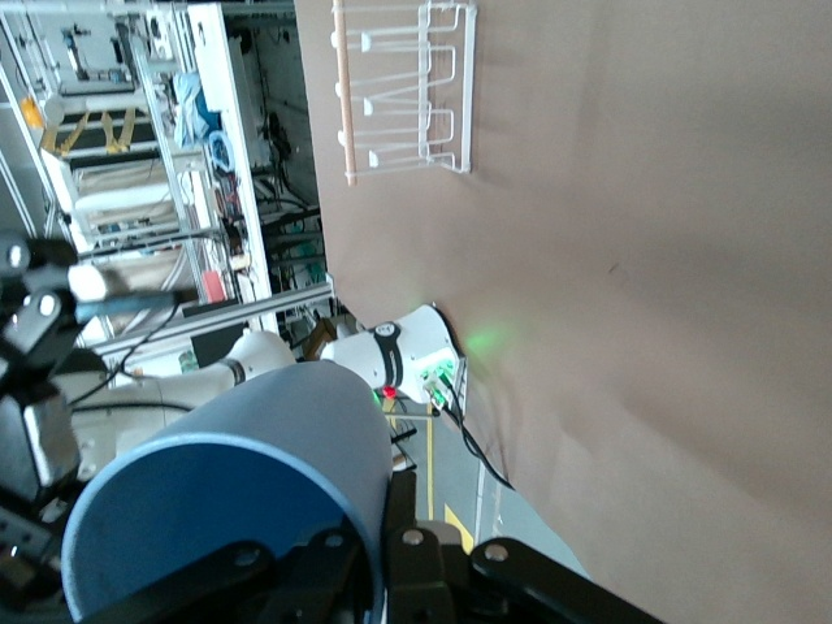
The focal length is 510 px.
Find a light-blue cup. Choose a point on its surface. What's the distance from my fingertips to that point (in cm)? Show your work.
Where the fingertips would meet: at (386, 497), depth ≈ 16.4 cm
Light-blue cup: at (284, 458), depth ≈ 12.0 cm
Forward = object depth - fingertip depth = 12.0 - 16.4 = -4.4 cm
Right of the fingertips ≈ -2.2 cm
Down from the fingertips ≈ -2.5 cm
Distance = sqrt(forward^2 + right^2 + down^2) = sqrt((-4.4)^2 + (-2.2)^2 + (-2.5)^2) = 5.5 cm
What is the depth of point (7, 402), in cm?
32.7
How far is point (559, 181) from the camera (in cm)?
65.0
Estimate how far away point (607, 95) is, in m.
0.55
